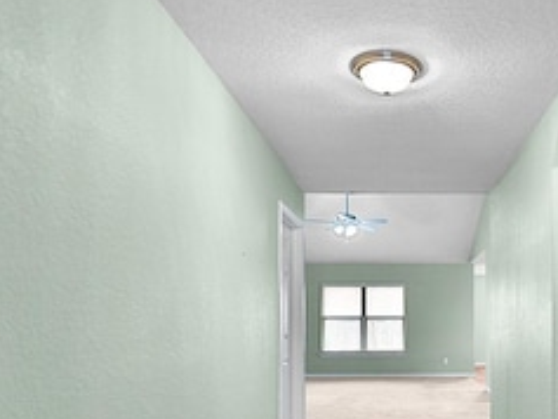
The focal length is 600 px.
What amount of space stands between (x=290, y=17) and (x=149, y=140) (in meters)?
0.72

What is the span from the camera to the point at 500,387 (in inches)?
187

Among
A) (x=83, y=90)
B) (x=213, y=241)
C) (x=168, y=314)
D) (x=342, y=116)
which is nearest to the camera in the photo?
(x=83, y=90)

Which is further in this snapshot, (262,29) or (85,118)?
(262,29)

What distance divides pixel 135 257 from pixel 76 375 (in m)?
0.52

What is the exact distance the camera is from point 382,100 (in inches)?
131

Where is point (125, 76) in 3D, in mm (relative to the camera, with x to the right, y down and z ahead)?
(-457, -403, 2192)

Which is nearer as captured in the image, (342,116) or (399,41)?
(399,41)

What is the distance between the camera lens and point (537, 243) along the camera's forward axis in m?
3.43

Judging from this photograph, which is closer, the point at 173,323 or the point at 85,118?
the point at 85,118

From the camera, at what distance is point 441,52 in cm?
268

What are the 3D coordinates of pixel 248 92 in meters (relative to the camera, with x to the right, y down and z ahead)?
(-0.11, -0.57, 3.32)

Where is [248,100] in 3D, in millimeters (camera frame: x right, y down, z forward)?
(-118, -549, 3422)

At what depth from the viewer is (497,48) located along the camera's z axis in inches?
102

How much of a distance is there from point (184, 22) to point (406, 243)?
7946mm

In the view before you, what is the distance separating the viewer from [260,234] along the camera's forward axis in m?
3.98

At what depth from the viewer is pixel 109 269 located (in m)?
1.99

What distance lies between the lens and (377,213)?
28.7 ft

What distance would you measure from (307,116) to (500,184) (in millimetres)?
2064

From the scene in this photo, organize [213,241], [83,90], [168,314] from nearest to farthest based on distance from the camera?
[83,90] → [168,314] → [213,241]

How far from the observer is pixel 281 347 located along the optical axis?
4570 mm

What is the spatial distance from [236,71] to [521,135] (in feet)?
6.10

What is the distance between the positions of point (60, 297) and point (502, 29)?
74.6 inches
